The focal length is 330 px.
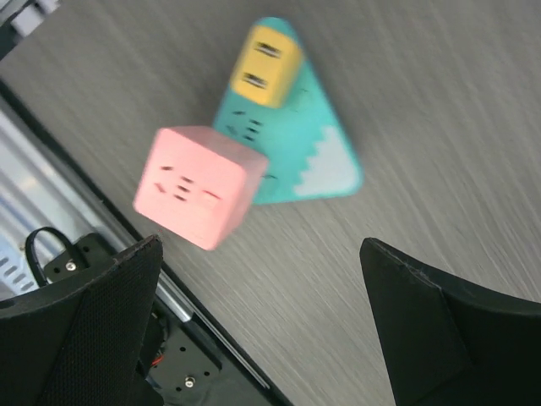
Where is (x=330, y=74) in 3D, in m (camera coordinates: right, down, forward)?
(0.047, -0.103, 0.261)

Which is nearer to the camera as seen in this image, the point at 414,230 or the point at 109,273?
the point at 109,273

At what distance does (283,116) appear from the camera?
0.24 meters

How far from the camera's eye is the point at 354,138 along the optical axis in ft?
0.91

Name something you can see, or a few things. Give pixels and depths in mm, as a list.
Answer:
- pink cube (199, 186): 197 mm
- yellow plug (266, 64): 190 mm
- block (295, 144): 240 mm

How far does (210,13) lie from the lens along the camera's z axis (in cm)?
24.9

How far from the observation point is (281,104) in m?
0.22

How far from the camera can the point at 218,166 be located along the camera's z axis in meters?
0.19

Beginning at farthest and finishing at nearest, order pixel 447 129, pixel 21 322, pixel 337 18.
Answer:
1. pixel 447 129
2. pixel 337 18
3. pixel 21 322

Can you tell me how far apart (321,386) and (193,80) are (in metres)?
0.34

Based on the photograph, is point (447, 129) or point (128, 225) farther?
point (128, 225)

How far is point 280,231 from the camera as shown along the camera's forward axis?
30.6 cm

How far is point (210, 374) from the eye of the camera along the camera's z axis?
0.36 metres

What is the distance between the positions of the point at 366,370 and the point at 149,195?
0.30m

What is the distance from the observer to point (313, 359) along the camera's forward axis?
1.163 ft

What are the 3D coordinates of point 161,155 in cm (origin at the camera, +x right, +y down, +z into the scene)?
(-6.5, -2.9, 19.6)

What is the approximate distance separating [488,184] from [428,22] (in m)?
0.14

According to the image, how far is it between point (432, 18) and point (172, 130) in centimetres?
21.0
